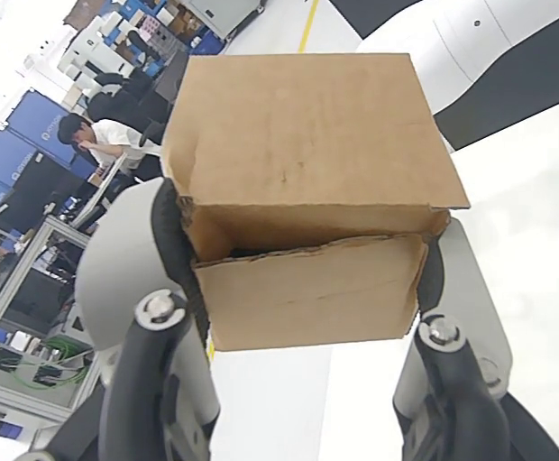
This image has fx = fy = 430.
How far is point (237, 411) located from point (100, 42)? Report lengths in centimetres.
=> Roughly 423 centimetres.
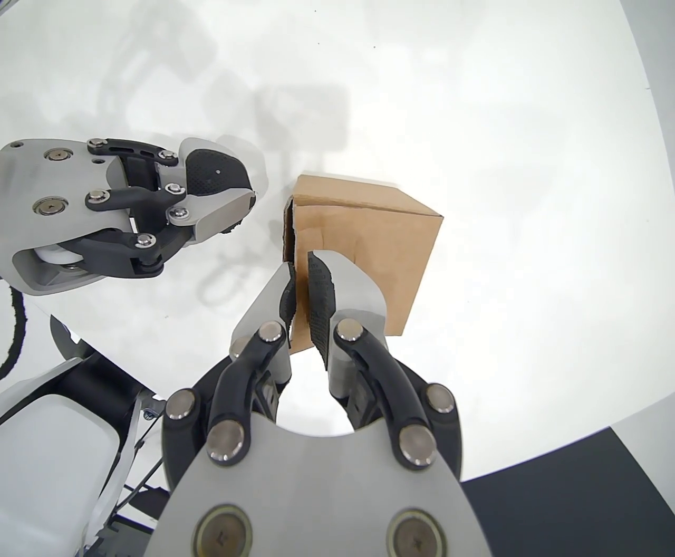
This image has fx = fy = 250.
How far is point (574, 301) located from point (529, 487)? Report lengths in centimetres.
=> Roughly 40 centimetres.
